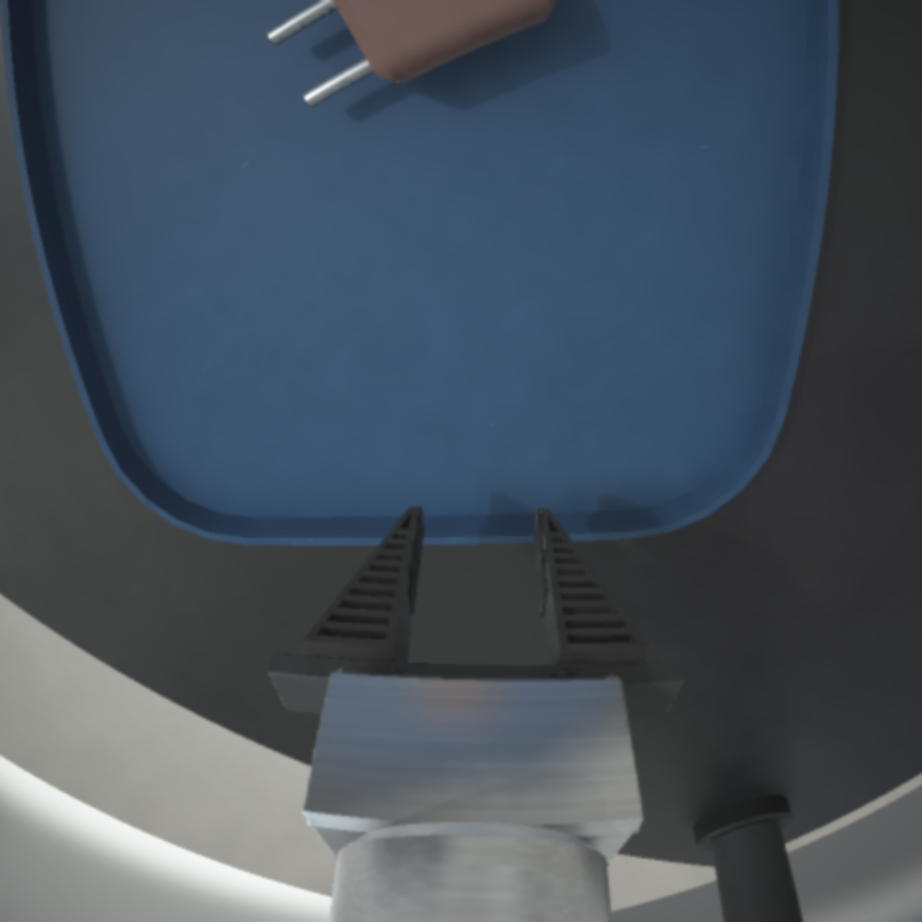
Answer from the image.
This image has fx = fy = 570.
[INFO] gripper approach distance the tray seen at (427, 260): 30 millimeters.
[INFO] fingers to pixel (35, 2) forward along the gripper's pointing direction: 30 millimeters.
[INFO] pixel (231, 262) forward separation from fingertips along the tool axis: 29 millimeters.
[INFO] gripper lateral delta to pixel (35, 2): 131 millimeters to the left.
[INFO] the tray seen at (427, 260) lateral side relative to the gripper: Left.
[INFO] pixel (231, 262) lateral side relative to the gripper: Left.
